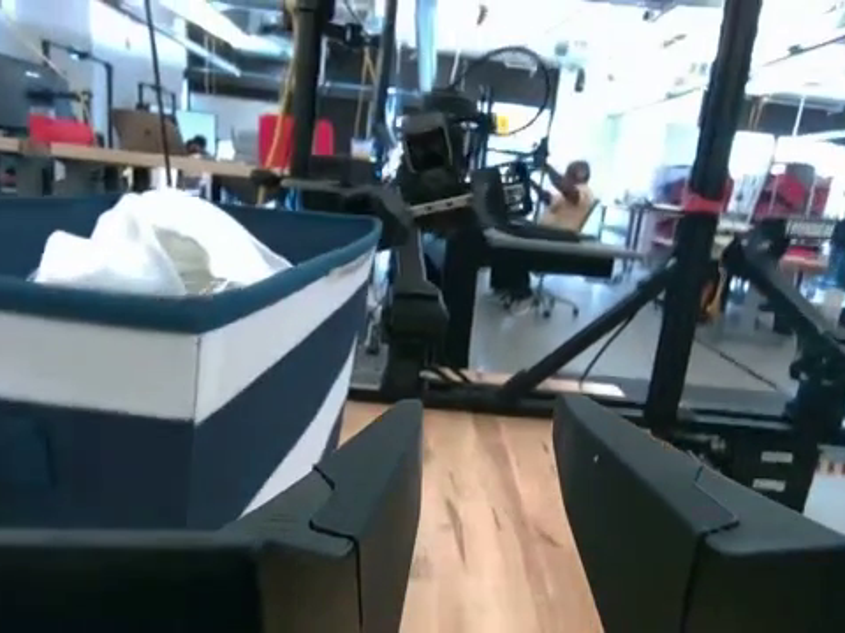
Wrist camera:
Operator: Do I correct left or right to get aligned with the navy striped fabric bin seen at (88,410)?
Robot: left
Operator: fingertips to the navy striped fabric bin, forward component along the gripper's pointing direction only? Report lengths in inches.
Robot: 2.5
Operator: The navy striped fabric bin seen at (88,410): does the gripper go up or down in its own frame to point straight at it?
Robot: down
